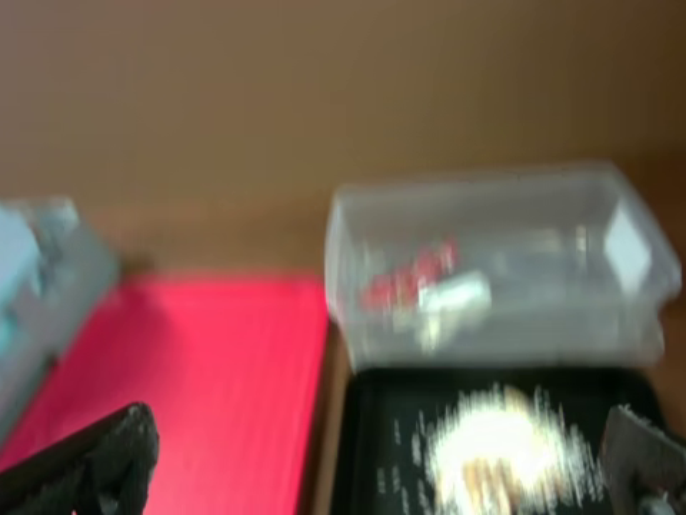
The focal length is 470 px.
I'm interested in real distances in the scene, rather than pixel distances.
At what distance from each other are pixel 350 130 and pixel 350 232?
7.43 inches

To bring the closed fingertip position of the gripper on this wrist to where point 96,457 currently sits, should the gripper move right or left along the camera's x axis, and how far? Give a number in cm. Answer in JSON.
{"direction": "left", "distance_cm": 4.7}

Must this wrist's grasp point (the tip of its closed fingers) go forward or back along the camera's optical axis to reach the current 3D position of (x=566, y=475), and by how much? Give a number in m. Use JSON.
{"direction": "forward", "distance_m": 0.274}

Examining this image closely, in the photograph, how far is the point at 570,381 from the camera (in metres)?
0.42

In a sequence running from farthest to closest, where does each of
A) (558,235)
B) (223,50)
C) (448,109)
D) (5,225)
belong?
(448,109) > (223,50) > (558,235) > (5,225)

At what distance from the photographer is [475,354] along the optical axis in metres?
0.46

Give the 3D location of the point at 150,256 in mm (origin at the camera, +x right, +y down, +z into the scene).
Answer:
(-264, -1, 664)

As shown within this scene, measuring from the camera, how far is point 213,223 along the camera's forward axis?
0.69m

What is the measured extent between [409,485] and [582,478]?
0.14 meters

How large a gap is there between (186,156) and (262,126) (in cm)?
12.7

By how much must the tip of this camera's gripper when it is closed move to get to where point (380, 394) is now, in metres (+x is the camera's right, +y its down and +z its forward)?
(0.031, 0.099, 0.359)

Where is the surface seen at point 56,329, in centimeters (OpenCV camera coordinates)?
(-32.5, 8.2, 55.2)

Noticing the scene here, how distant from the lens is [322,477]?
1.339 feet

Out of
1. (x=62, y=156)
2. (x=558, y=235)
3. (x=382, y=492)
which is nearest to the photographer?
(x=382, y=492)

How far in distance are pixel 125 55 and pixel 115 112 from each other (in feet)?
0.29

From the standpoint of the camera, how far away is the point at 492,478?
374 mm

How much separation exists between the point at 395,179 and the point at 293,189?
15.8cm

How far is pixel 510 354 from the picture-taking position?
0.45 metres

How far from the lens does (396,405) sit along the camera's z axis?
442 millimetres

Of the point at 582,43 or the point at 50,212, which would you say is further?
the point at 50,212

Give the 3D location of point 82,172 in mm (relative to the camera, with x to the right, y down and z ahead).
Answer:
(-390, -128, 725)

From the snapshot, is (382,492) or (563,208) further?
(563,208)

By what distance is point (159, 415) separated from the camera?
479 millimetres

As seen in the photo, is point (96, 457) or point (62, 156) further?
point (62, 156)

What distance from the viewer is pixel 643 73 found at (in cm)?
59.3

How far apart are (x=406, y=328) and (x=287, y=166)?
1.222 feet

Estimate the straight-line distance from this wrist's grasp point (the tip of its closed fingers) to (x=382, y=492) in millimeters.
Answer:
337
